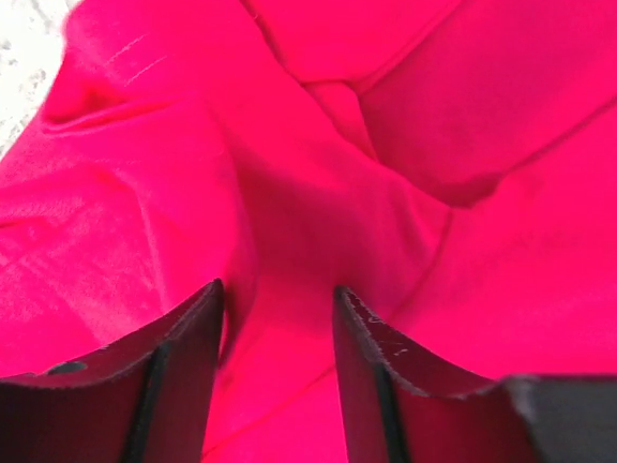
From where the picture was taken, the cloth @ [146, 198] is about 14.8 centimeters away.
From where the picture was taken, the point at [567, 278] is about 16.0 centimeters away.
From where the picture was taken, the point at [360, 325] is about 10.3 centimeters away.
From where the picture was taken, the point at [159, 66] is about 13.0 centimeters away.
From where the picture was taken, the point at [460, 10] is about 13.5 centimeters away.
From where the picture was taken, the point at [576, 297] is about 16.1 centimeters away.
